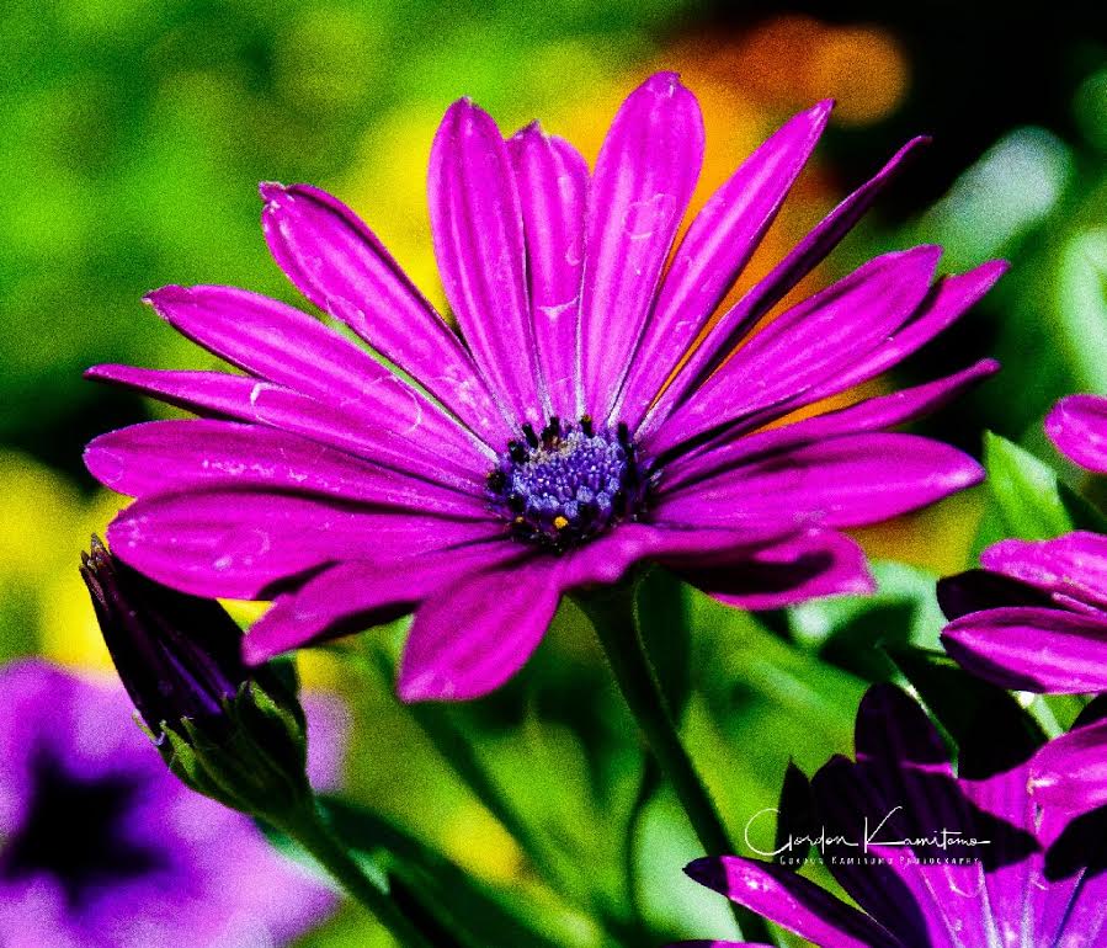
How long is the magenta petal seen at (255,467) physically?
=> Estimated 2.6 cm.
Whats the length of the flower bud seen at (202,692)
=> 2.2 cm end to end.
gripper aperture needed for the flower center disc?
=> About 1.2 cm across.
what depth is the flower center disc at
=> Roughly 18.2 cm.
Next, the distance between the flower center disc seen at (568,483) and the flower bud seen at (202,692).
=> Roughly 3.3 cm in a straight line.
